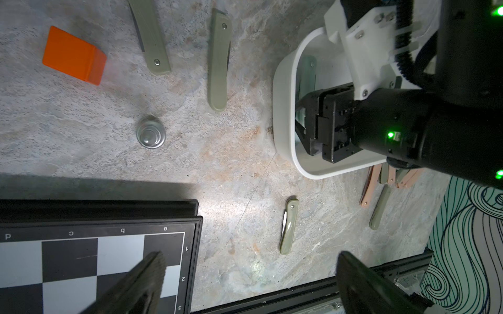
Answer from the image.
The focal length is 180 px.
Query: Tell me the sideways distance I'd have to cover to line up with the orange block at (70, 55). I need it in centimetres.
Result: 14 cm to the left
Query: How far ahead of your fingertips is the orange block at (70, 55), counting only the way the gripper faces? I need it in centimetres.
Result: about 10 cm
Query: Gripper-frame vertical error to the orange block at (70, 55)? I need it in centimetres.
Result: 10 cm up
